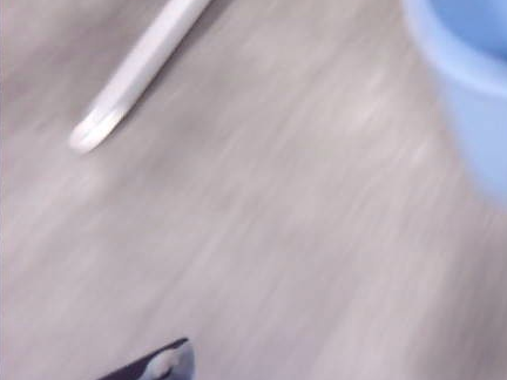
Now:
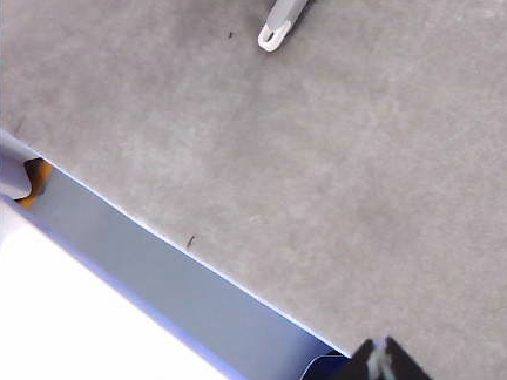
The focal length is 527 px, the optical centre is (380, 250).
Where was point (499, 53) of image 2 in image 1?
[366, 170]
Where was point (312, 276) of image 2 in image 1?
out of view
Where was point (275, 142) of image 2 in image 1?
[80, 264]
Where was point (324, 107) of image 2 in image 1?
[150, 222]
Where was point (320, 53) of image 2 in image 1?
[153, 155]
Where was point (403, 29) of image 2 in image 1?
[255, 134]
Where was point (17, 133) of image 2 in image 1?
out of view
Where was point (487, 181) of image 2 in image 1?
[349, 329]
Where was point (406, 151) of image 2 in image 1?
[250, 285]
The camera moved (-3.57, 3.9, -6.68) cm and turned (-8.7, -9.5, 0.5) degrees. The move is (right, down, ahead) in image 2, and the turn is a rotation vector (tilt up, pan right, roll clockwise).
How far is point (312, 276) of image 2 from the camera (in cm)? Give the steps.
Match in image 1: out of view, so can't triangulate
Depth by eye ≈ 32.8 cm
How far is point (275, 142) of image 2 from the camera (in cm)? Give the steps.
Match in image 1: (80, 264)
Lens distortion: small
Corrected for the turn = (80, 264) rotated by (8.7, 9.5, -0.5) degrees = (185, 187)
Shift in x = 185 − 275 = -90 px
Pixels from centre = 185 − 380 = -195 px
Depth = (focal length × move right − pixels from centre × move ahead) ÷ shift = (527 × (-3.57) − (-195) × (-6.68)) ÷ (-90) = (-1881.39 − 1302.6) ÷ (-90) = -3183.99 ÷ (-90) = 35.4 cm
